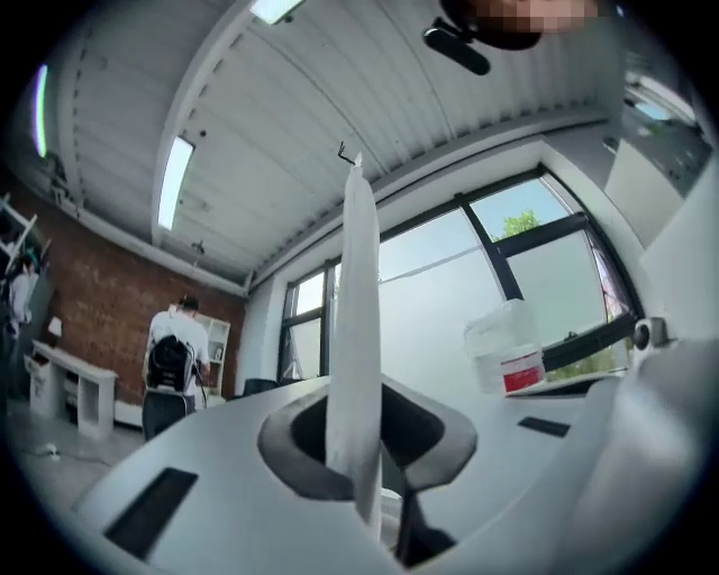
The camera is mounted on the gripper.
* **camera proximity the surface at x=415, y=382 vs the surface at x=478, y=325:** the surface at x=478, y=325
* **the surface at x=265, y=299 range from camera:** 228.9 centimetres
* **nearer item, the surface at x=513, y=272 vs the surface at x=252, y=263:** the surface at x=513, y=272
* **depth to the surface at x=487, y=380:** 38.7 centimetres
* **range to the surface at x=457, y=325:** 103.1 centimetres
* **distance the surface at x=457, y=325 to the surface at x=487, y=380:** 70.5 centimetres
